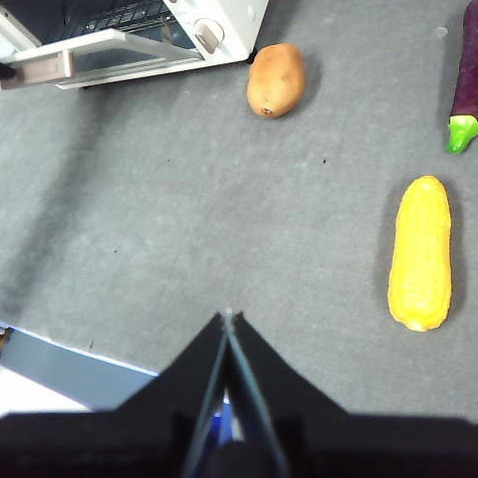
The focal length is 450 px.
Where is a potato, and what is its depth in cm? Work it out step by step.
Pixel: (276, 73)
Opposite edges: (276, 44), (276, 116)
Size in the image = 116 - 44 = 72 px
Real size ~ 7.9 cm
Distance from the camera = focal length * real size / size in the image = 450 * 7.9 / 72 = 49.4 cm
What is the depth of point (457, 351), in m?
0.347
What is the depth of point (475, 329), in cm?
34.8
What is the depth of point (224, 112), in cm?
57.5
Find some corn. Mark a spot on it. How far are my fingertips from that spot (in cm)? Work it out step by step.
Where the fingertips would meet: at (231, 322), depth ~ 13.4 cm
Corn: at (419, 294), depth ~ 34.0 cm
Forward = object depth - fingertip depth = 34.0 - 13.4 = 20.6 cm
Right of the fingertips ~ 14.0 cm
Down from the fingertips ~ 1.9 cm
Straight-line distance = sqrt(forward**2 + right**2 + down**2) = sqrt(20.6**2 + 14.0**2 + 1.9**2) = 25.0 cm
